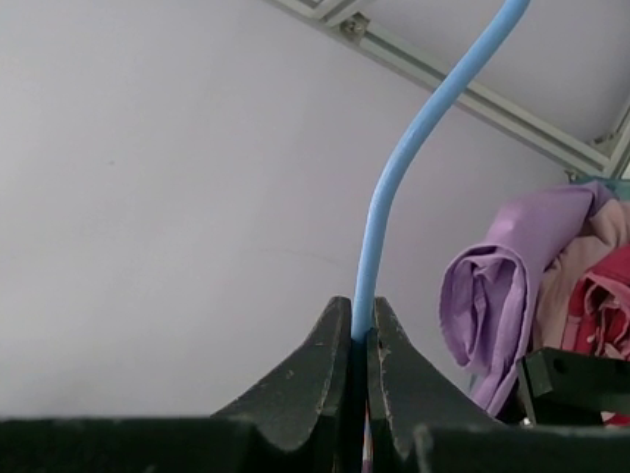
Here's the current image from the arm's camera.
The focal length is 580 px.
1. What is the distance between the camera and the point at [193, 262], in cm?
roughly 80.5 centimeters
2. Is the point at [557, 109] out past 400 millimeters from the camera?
yes
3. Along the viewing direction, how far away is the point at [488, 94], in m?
roughly 0.748 meters
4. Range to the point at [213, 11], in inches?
roughly 28.4 inches
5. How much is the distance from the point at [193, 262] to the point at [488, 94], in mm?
roughly 459 millimeters
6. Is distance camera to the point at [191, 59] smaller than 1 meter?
yes
